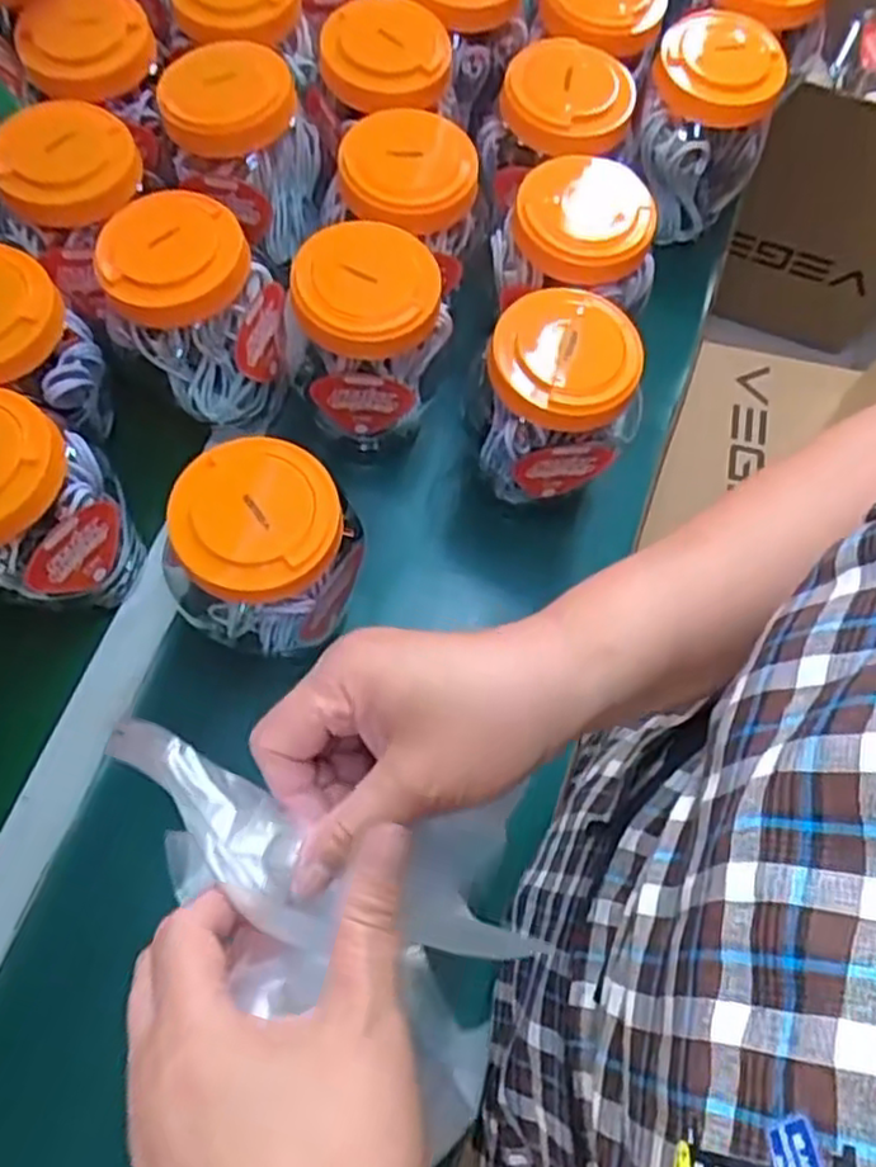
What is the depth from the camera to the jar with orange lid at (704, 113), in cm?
67.3
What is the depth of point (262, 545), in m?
0.469
